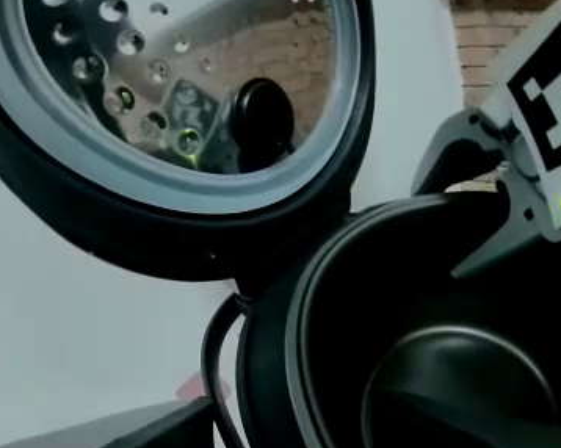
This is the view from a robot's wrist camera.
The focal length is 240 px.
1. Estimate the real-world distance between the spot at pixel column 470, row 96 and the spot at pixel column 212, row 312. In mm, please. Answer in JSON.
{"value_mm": 879}
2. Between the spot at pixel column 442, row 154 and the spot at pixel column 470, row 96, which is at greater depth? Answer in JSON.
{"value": "spot at pixel column 470, row 96"}
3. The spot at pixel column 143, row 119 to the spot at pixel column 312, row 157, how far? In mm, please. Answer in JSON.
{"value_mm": 109}
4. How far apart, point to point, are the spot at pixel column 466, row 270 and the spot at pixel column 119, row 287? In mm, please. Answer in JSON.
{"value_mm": 341}
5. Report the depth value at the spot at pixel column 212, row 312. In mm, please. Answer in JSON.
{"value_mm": 317}
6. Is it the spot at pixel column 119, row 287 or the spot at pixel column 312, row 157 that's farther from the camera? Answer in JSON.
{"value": "spot at pixel column 119, row 287"}
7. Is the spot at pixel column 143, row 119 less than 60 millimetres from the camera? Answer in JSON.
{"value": false}
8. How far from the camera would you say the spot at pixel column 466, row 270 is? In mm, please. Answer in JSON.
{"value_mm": 158}
